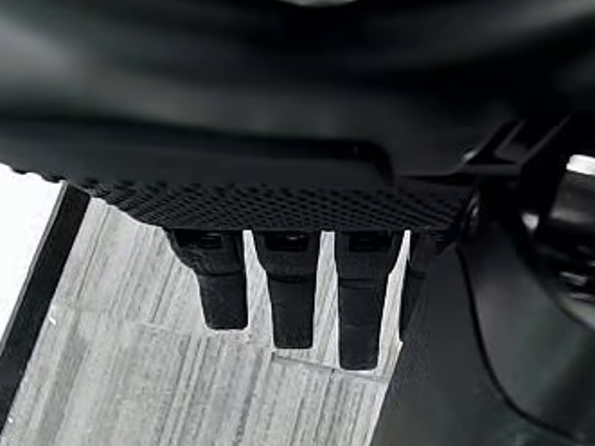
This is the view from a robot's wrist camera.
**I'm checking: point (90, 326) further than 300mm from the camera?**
Yep.

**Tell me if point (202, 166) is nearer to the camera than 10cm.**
Yep.

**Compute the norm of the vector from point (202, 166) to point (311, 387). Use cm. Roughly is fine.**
55cm.

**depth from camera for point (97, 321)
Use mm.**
631mm.

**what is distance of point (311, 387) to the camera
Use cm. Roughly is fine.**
58cm.

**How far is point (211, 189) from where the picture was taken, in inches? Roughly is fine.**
3in.

